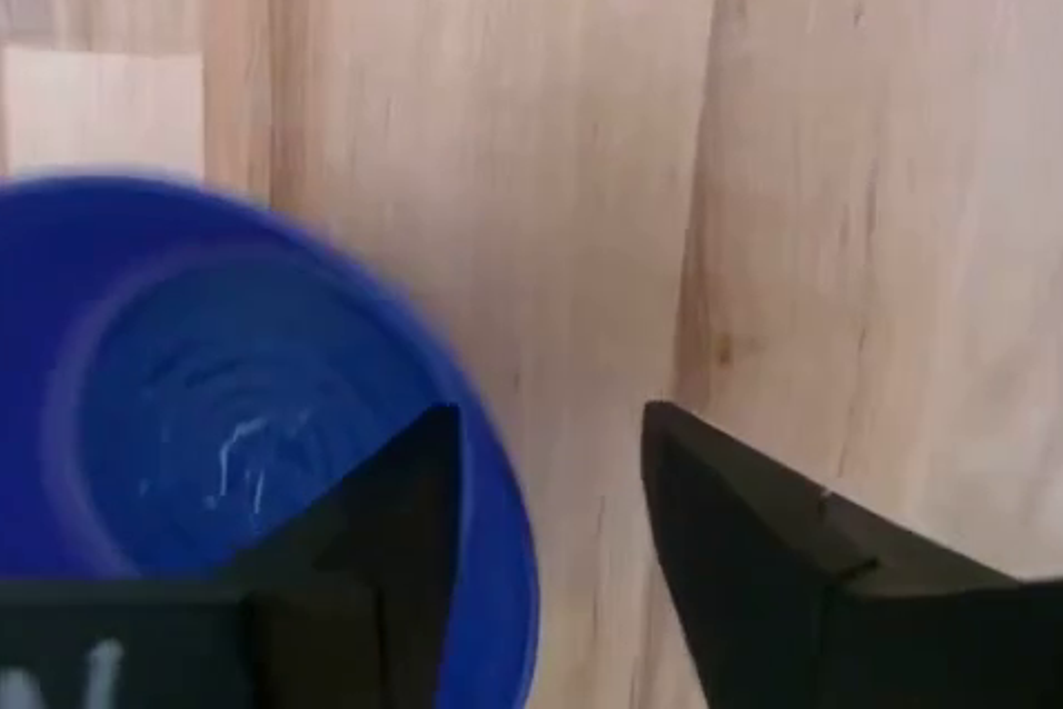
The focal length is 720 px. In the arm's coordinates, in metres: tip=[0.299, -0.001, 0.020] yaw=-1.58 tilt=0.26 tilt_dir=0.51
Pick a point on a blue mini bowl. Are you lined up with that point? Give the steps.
Blue mini bowl: at (110, 398)
Where the gripper would land: (564, 396)
Error right in the image ≈ -0.082 m
Error up in the image ≈ 0.001 m
Image right, in the arm's axes = (cos(yaw), sin(yaw)) = (cos(-1.58), sin(-1.58)) = (-0.009, -1.000)
Image up, in the arm's axes = (-sin(yaw), cos(yaw)) = (1.000, -0.009)
Move = error right · image right + error up · image up = -0.082 · (-0.009, -1.000) + 0.001 · (1.000, -0.009) = (0.002, 0.082) m
Goal = tip + move = (0.299, -0.001) + (0.002, 0.082) = (0.301, 0.081) m
Distance to move = √(0.002² + 0.082²) = 0.082 m
Lined up (within 0.02 m)? 0.082 ≥ 0.02, so no
